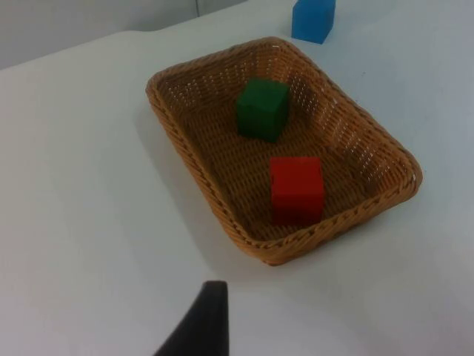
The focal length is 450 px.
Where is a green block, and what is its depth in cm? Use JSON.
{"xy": [262, 104], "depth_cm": 50.6}
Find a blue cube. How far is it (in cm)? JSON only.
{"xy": [313, 15], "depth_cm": 64.9}
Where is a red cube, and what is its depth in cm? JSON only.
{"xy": [297, 176], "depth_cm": 43.5}
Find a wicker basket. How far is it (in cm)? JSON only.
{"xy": [371, 173], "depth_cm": 47.8}
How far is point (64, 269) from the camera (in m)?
0.452
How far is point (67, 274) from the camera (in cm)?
44.8
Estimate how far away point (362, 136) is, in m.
0.479
